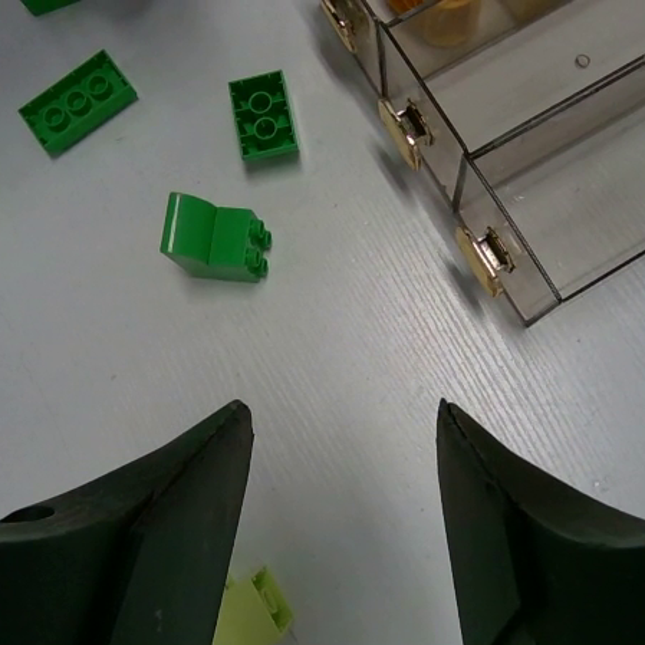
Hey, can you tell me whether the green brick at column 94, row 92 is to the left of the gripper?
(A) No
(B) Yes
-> B
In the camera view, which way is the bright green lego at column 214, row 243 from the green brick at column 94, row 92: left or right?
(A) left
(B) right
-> B
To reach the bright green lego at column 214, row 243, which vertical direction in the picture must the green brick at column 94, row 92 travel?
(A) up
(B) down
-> B
